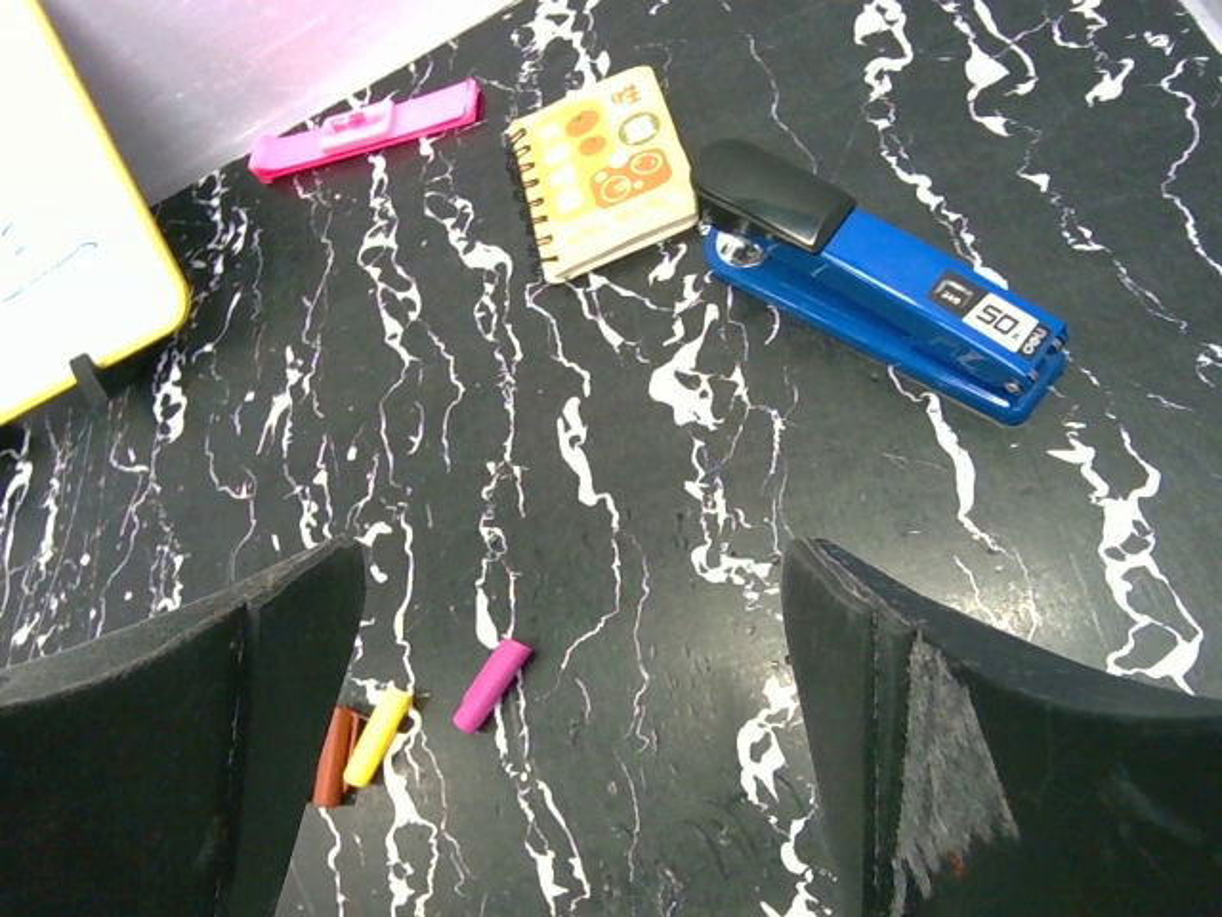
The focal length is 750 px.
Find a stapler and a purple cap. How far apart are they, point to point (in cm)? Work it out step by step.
Stapler: at (791, 239), depth: about 26.6 cm
Purple cap: at (493, 679), depth: about 29.9 cm
Difference in the image plane: about 19.9 cm
Depth difference = 29.9 - 26.6 = 3.3 cm
Total distance = sqrt(difference in the image plane^2 + depth difference^2) = sqrt(19.9^2 + 3.3^2) = 20.2 cm
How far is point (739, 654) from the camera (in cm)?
27.7
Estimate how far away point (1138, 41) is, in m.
0.298
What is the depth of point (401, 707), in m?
0.313
